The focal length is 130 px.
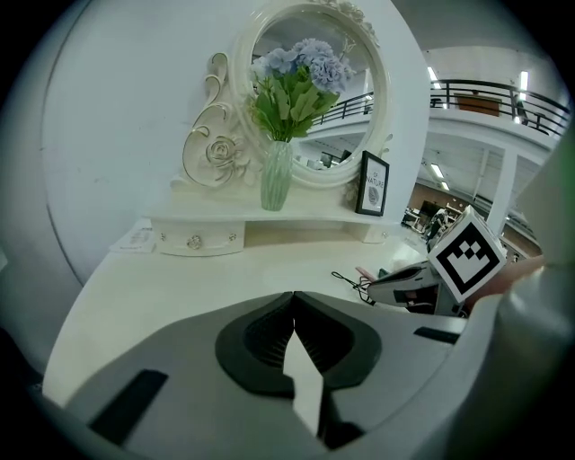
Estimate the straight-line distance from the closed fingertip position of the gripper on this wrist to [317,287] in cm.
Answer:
13.2

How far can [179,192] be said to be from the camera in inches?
10.05

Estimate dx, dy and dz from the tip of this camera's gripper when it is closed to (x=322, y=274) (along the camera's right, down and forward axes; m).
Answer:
(0.060, 0.038, 0.149)

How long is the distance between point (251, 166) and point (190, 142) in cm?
14.7

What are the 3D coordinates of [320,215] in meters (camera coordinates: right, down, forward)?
(0.072, -0.031, 0.308)

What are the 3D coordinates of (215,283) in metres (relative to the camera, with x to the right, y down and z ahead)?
(-0.115, 0.086, 0.189)

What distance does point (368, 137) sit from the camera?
398mm

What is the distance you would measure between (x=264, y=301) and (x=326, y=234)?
1.245 feet

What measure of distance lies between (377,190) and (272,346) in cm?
52.9

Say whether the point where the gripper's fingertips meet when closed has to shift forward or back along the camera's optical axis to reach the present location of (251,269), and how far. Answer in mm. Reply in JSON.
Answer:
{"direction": "forward", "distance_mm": 124}

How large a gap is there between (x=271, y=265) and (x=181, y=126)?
37.5 centimetres

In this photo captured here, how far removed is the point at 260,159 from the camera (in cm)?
29.9

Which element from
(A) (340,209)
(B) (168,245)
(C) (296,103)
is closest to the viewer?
(C) (296,103)

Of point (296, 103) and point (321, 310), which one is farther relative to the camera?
point (296, 103)

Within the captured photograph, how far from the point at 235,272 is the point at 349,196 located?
433 mm

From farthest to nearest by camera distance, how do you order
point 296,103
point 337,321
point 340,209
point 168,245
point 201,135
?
point 340,209
point 201,135
point 168,245
point 296,103
point 337,321

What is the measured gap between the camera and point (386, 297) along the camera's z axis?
162 millimetres

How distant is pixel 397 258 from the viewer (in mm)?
377

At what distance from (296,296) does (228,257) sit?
0.641 ft

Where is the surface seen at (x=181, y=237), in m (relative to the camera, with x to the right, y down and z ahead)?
(-0.185, 0.015, 0.197)

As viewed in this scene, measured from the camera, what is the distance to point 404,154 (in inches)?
19.59

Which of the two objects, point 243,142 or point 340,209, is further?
point 340,209

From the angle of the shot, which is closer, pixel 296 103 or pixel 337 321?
pixel 337 321

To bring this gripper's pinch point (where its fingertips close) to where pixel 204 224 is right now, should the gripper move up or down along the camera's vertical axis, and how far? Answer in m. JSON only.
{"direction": "up", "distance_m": 0.061}

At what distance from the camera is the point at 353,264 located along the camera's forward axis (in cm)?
30.7

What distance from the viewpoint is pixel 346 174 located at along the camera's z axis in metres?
0.394

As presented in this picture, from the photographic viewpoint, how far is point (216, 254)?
0.781 feet
